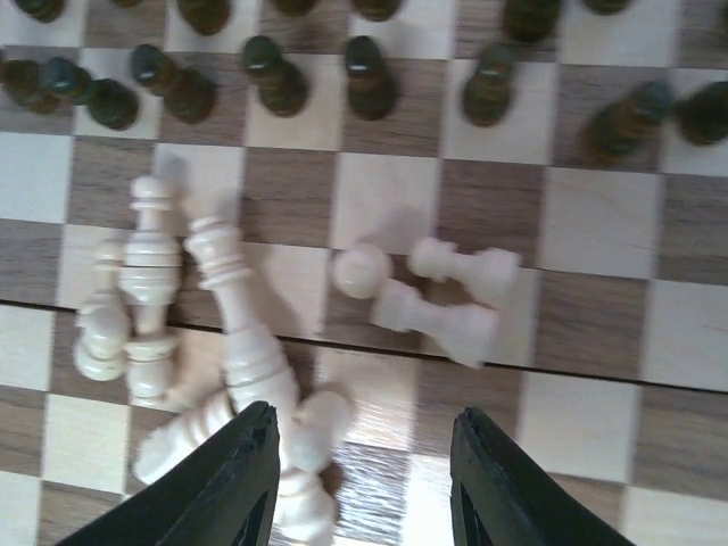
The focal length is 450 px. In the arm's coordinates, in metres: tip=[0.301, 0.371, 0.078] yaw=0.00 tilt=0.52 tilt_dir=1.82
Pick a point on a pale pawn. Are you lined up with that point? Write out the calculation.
Pale pawn: pixel (463, 330)
Where the gripper would land: (389, 382)
Gap right in the image ≈ 0.022 m
Gap up in the image ≈ 0.017 m
Image right, in the arm's axes = (cos(yaw), sin(yaw)) = (cos(0.00), sin(0.00)) = (1.000, 0.000)
Image up, in the arm's axes = (-sin(yaw), cos(yaw)) = (0.000, 1.000)
Move = gap right · image right + gap up · image up = 0.022 · (1.000, 0.000) + 0.017 · (0.000, 1.000) = (0.022, 0.017) m
New position = tip + move = (0.301, 0.371) + (0.022, 0.017) = (0.323, 0.388) m
Length of the move = √(0.022² + 0.017²) = 0.028 m
Lined up (within 0.02 m)? 0.028 ≥ 0.02, so no
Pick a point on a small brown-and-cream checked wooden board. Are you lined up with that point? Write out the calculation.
Small brown-and-cream checked wooden board: pixel (607, 378)
Where the gripper would land: (389, 382)
Gap right in the image ≈ 0.063 m
Gap up in the image ≈ 0.002 m
Image right, in the arm's axes = (cos(yaw), sin(yaw)) = (cos(0.00), sin(0.00)) = (1.000, 0.000)
Image up, in the arm's axes = (-sin(yaw), cos(yaw)) = (0.000, 1.000)
Move = gap right · image right + gap up · image up = 0.063 · (1.000, 0.000) + 0.002 · (0.000, 1.000) = (0.063, 0.002) m
New position = tip + move = (0.301, 0.371) + (0.063, 0.002) = (0.364, 0.373) m
Length of the move = √(0.063² + 0.002²) = 0.063 m
Lined up (within 0.02 m)? 0.063 ≥ 0.02, so no
